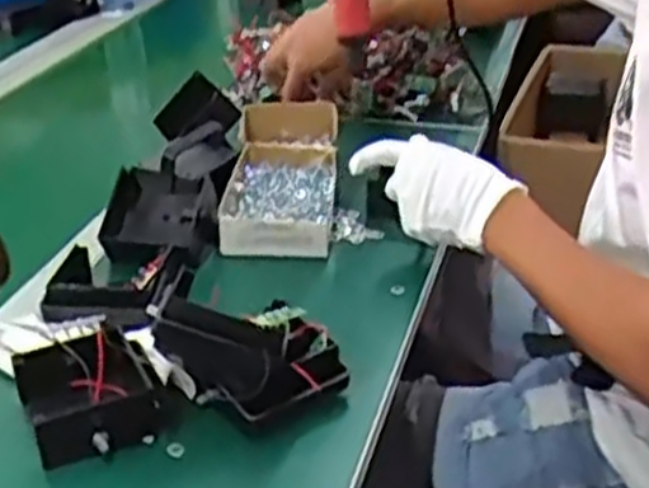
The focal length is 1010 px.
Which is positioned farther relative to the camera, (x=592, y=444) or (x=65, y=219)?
(x=65, y=219)

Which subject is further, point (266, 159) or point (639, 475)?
point (266, 159)

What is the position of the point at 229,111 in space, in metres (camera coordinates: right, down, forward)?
(-0.103, -0.144, 1.098)

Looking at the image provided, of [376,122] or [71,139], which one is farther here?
[71,139]

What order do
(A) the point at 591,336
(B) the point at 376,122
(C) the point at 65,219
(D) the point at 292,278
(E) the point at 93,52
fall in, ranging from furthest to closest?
(C) the point at 65,219 → (E) the point at 93,52 → (B) the point at 376,122 → (D) the point at 292,278 → (A) the point at 591,336

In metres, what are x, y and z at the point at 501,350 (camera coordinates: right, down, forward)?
(0.201, 0.121, 1.155)

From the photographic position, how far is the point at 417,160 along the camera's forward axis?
2.885 ft

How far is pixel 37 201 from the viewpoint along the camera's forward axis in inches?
74.31

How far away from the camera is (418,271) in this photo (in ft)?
3.107

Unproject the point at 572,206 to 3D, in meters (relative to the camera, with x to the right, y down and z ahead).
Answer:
(0.299, -0.045, 1.228)

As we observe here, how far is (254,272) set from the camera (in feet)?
3.028

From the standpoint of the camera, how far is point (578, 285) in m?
0.751

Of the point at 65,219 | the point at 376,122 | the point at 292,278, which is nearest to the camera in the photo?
the point at 292,278

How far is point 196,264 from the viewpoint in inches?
36.04

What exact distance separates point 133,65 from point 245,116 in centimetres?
72.6

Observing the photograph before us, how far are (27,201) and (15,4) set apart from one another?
359mm

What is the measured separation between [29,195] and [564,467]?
4.257 feet

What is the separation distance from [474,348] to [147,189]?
0.457 m

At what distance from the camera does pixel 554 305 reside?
779mm

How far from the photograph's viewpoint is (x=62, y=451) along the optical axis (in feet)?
2.184

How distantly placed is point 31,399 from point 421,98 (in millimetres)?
675

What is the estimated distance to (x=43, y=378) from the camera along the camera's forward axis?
72.3 cm

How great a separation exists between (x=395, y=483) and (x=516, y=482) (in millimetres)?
123
